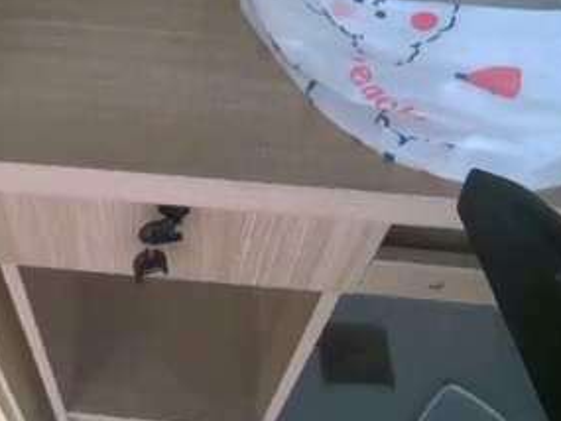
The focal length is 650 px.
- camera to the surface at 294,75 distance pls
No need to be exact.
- 43 centimeters.
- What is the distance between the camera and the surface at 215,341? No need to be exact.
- 95 centimeters.
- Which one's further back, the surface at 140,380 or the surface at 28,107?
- The surface at 140,380.
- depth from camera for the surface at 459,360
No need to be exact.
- 117 centimeters.
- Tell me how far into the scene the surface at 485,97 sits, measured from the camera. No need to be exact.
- 36 centimeters.
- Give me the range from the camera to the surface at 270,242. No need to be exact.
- 47 centimeters.
